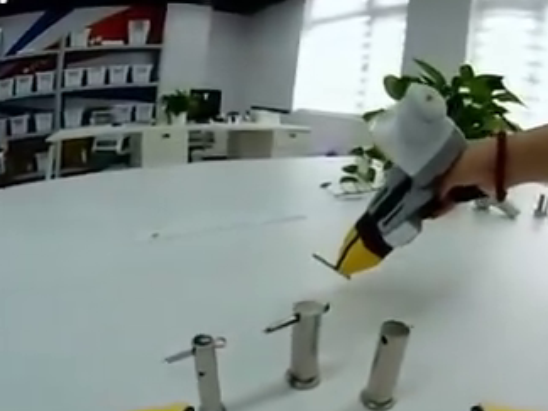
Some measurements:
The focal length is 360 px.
The range from the camera to the point at x=34, y=137 is 414.4 cm.
The camera sees the pins located at x=303, y=342 at a depth of 23.2 cm.
The scene depth at the potted plant located at x=464, y=98 is 78.1 cm.
The camera is separated from the point at x=342, y=195 by 81.1 cm.
The distance between the camera and the point at x=340, y=147 comes out to 377.7 cm.
